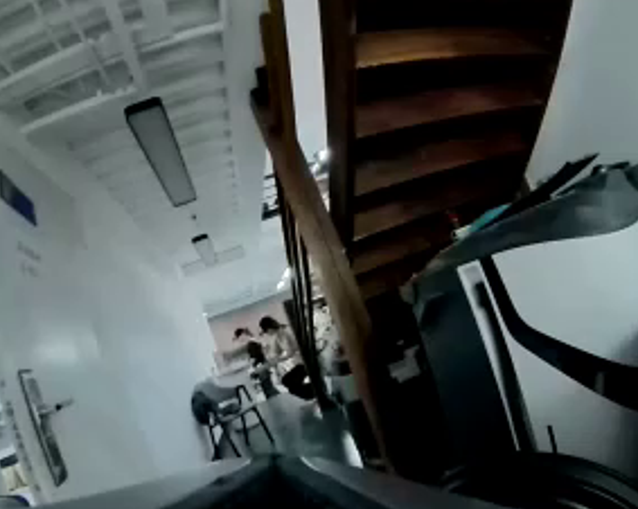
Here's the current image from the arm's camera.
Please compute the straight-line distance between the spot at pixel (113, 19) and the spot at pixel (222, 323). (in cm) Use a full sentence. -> A straight line from the spot at pixel (113, 19) to the spot at pixel (222, 323) would be 340.8 centimetres long.
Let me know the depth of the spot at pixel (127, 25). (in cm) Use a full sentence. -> The spot at pixel (127, 25) is at a depth of 112.9 centimetres.
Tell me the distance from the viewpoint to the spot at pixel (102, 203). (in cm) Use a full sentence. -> The distance between the lens and the spot at pixel (102, 203) is 230.2 centimetres.
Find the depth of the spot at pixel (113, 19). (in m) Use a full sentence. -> The distance between the lens and the spot at pixel (113, 19) is 1.067 metres.
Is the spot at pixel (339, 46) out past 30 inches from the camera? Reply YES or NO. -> YES
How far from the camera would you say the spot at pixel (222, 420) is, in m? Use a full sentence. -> The spot at pixel (222, 420) is at a depth of 2.772 metres.
